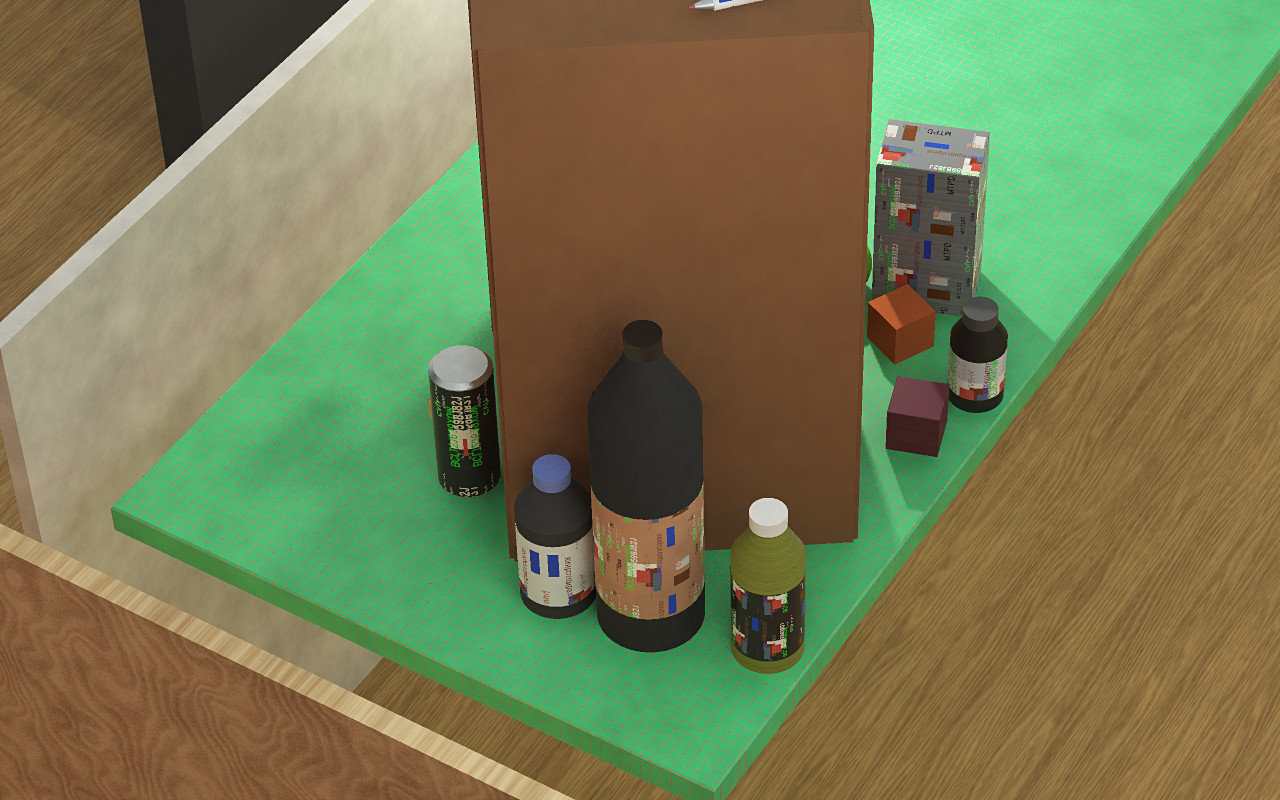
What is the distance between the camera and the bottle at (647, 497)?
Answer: 8.5 feet
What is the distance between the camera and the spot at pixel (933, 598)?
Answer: 11.9 feet
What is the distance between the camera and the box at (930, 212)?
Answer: 9.5 feet
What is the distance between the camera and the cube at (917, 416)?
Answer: 9.3 feet
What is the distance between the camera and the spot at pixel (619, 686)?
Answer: 8.8 feet
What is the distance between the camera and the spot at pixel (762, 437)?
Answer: 8.8 feet
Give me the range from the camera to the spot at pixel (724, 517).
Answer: 9.1 feet
